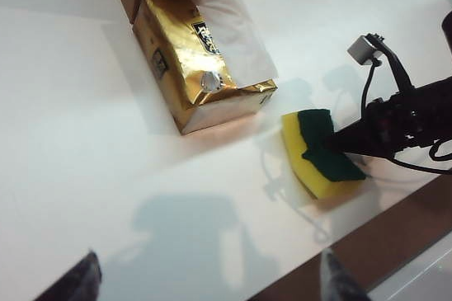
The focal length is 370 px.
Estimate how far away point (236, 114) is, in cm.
40.3
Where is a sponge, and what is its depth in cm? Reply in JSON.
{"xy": [326, 171], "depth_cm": 41.8}
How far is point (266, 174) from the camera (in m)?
0.401
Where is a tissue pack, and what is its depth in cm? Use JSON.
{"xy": [201, 93], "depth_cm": 34.7}
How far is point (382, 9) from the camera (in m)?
0.636
